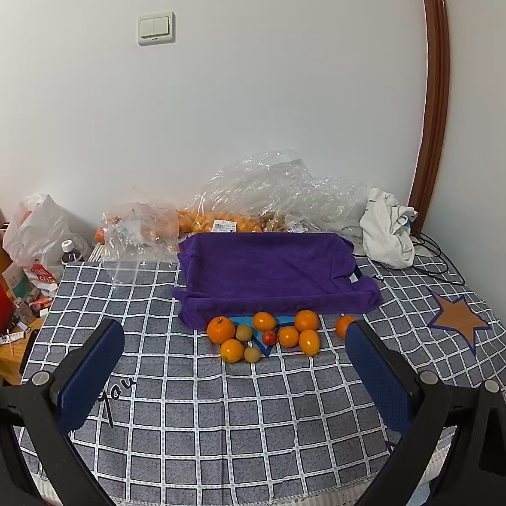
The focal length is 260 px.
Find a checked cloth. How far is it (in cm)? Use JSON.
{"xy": [197, 412], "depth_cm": 28.4}
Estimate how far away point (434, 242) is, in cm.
67.1
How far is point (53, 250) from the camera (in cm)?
54.8
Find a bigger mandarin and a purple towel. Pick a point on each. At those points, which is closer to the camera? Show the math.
Bigger mandarin: at (220, 329), depth ≈ 37.0 cm
Purple towel: at (270, 270), depth ≈ 53.0 cm
Comparison: 37.0 < 53.0
Closer to the camera: bigger mandarin
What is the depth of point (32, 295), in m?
0.636
